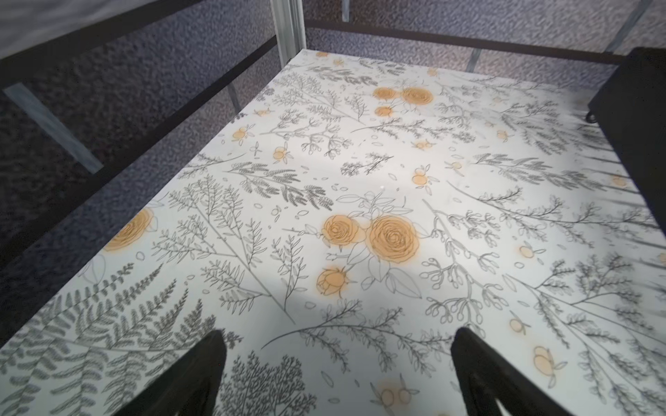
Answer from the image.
### From the camera, how far is the spot at (492,218), in cm? Answer in a sentence.
The spot at (492,218) lies at roughly 18.8 centimeters from the camera.

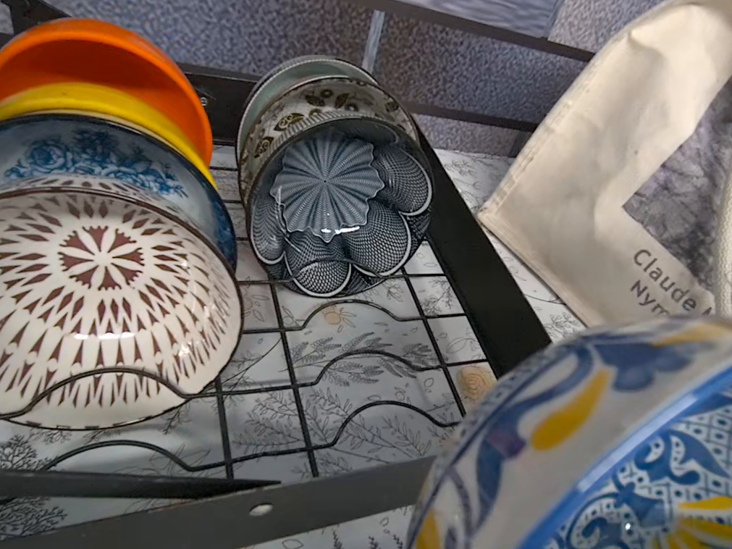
### From the camera, how far is the spot at (553,127), in cm? Answer in a sentence.
The spot at (553,127) lies at roughly 37.8 centimeters from the camera.

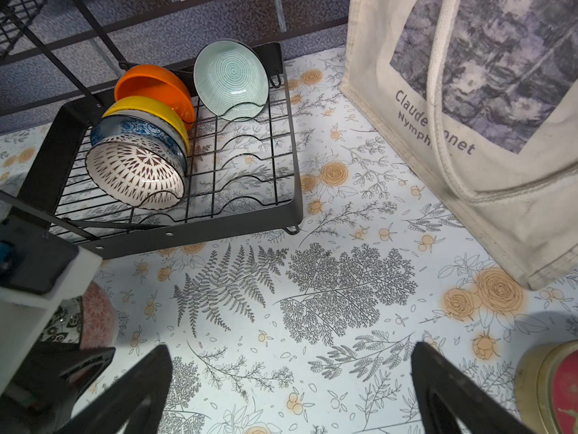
### From the camera, how far is the spot at (482,241), in cm? Answer in a sentence.
The spot at (482,241) lies at roughly 26.8 centimeters from the camera.

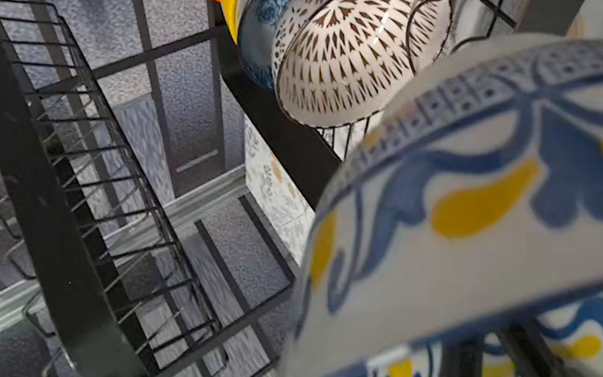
### From the camera, how far is the spot at (158,18), in cm? Answer in a sentence.
The spot at (158,18) lies at roughly 59.8 centimeters from the camera.

